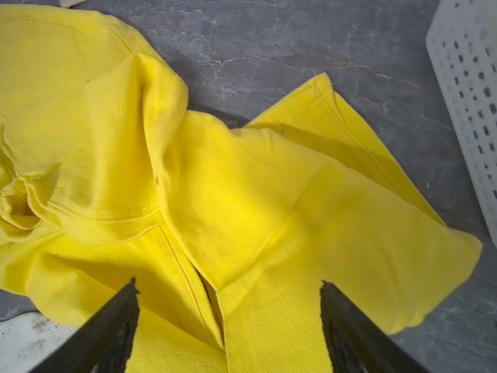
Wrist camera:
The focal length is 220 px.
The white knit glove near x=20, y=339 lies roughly 12.3 inches from the fingertips.
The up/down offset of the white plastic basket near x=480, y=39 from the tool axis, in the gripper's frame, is 3.9 inches up.
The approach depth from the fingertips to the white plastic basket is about 4.4 inches.
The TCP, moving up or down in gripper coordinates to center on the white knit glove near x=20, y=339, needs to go 7.3 inches down.
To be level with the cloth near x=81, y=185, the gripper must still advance 5.2 inches.
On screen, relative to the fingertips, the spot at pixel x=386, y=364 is lower.
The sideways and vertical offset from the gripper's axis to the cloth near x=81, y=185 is 5.9 inches left and 0.9 inches down.
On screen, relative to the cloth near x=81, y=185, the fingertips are lower.
